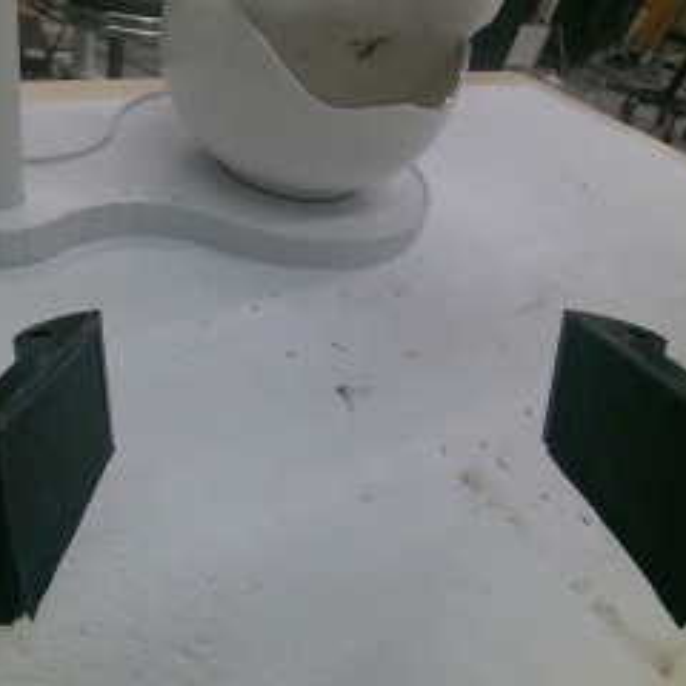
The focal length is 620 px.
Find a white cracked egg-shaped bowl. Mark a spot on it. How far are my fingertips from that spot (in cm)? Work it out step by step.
Where the fingertips would meet: pixel (327, 384), depth: about 11.4 cm
White cracked egg-shaped bowl: pixel (284, 115), depth: about 24.2 cm
Ahead = object depth - fingertip depth = 24.2 - 11.4 = 12.8 cm
Right of the fingertips: about -0.6 cm
Down from the fingertips: about -9.6 cm
Total distance = sqrt(ahead^2 + right^2 + down^2) = sqrt(12.8^2 + (-0.6)^2 + (-9.6)^2) = 16.0 cm
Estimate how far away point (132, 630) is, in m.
0.144
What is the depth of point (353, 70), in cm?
26.4
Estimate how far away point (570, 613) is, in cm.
17.4
